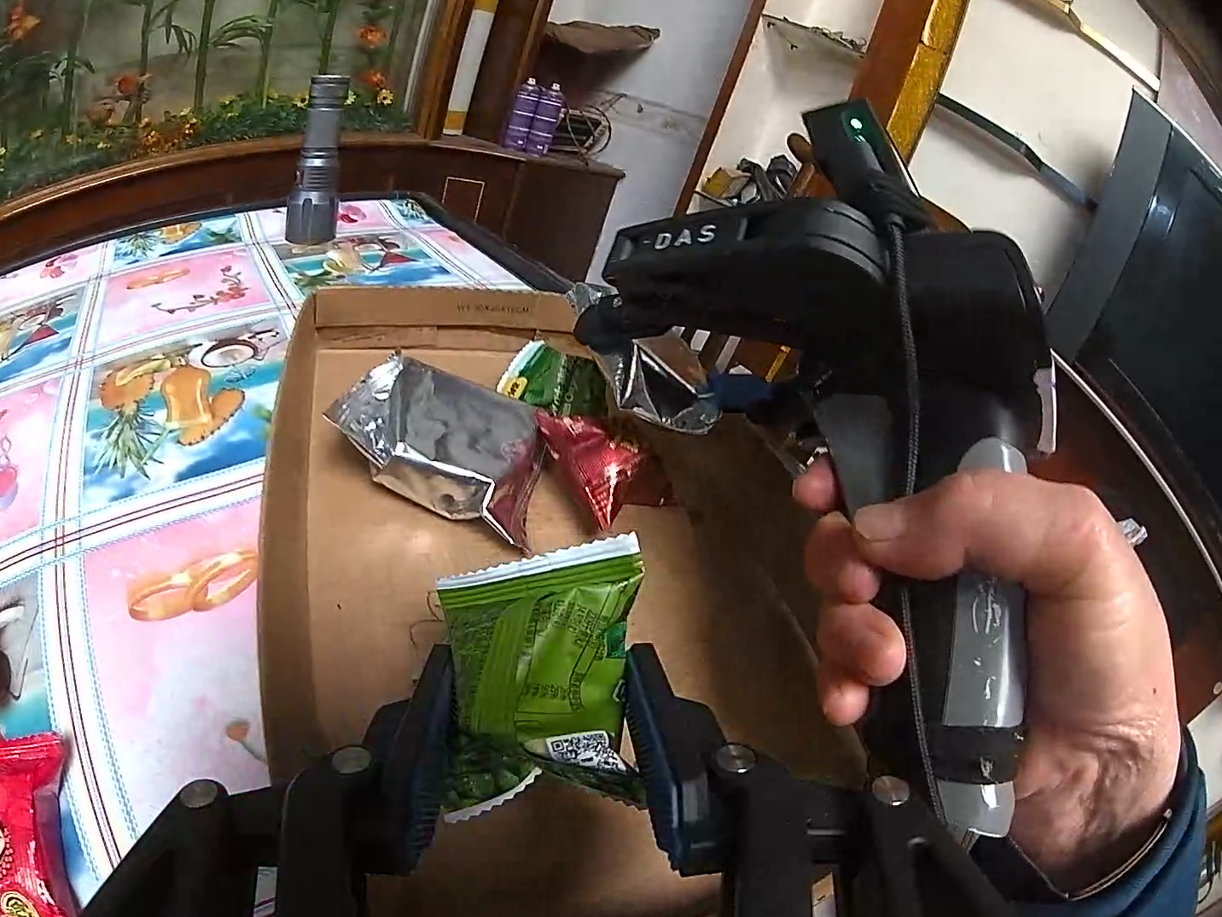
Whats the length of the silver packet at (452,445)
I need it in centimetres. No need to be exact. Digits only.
8
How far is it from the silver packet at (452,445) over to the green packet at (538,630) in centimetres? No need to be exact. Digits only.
10
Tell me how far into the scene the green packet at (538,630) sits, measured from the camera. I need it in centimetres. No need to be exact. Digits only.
11
